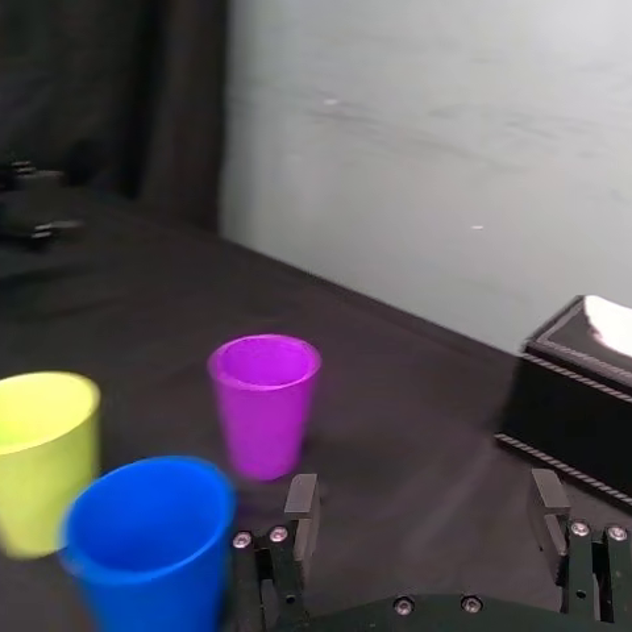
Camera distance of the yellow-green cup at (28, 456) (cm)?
Its depth is about 23.6 cm.
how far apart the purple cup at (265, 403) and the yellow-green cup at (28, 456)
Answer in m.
Looks like 0.116 m.
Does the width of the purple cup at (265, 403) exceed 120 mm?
no
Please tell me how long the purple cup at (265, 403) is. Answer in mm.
I make the purple cup at (265, 403) about 96 mm.
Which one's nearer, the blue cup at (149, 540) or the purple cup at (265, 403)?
It looks like the blue cup is nearer.
